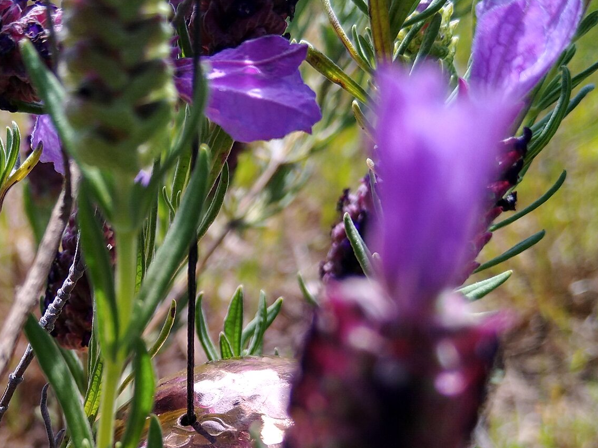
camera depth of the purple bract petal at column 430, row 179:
10.9 cm.
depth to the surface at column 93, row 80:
13.4 cm.
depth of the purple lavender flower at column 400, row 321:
11.4 cm.
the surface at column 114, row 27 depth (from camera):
13.2 cm.
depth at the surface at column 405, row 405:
11.5 cm.
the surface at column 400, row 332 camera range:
11.4 cm.
